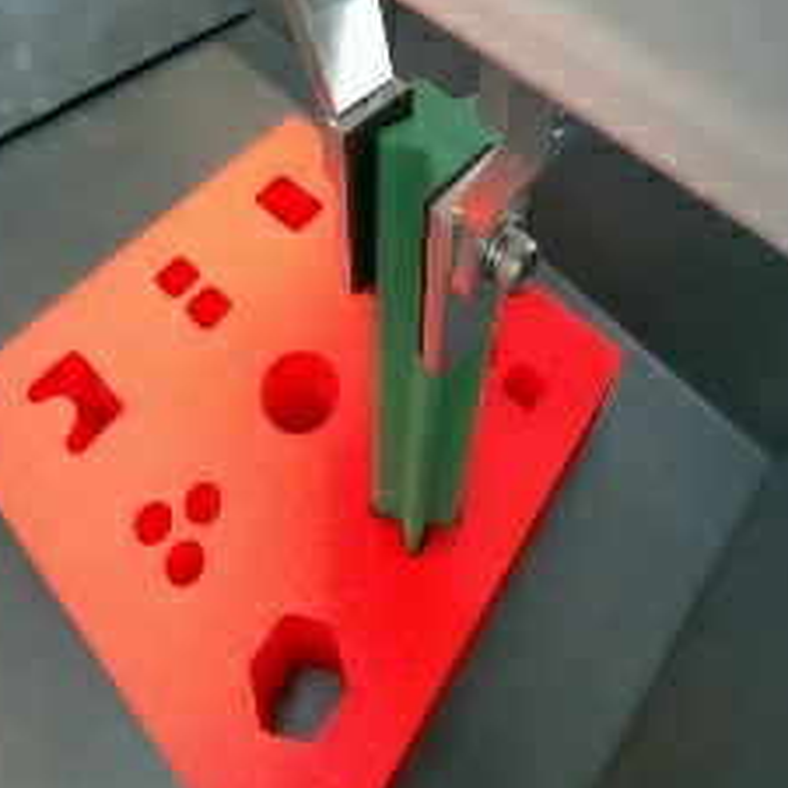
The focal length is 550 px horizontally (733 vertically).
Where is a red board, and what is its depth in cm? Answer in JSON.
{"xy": [180, 446], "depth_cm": 23.6}
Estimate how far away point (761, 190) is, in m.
0.06
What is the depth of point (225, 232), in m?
0.30
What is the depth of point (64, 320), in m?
0.27
